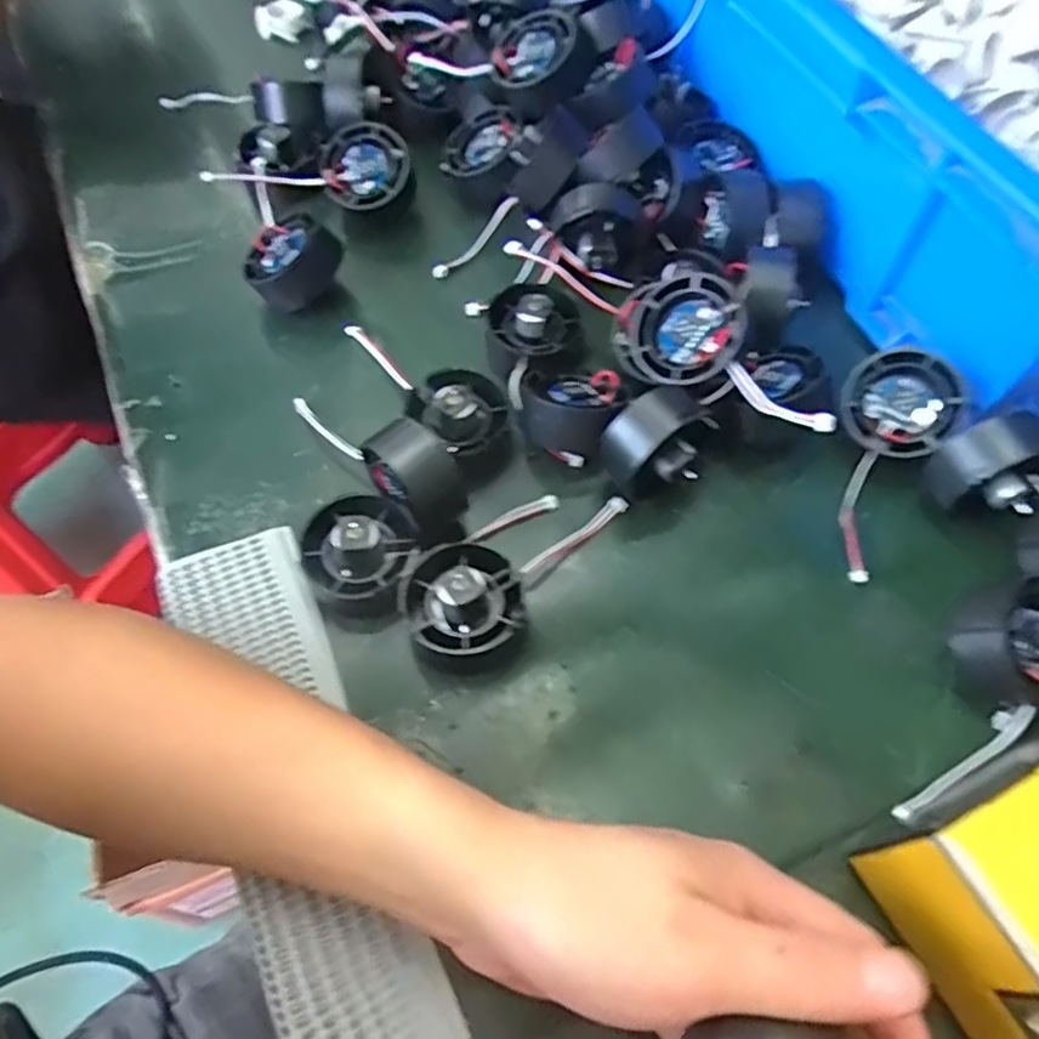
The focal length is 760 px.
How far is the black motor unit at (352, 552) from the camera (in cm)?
33.9
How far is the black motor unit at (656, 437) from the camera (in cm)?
35.5
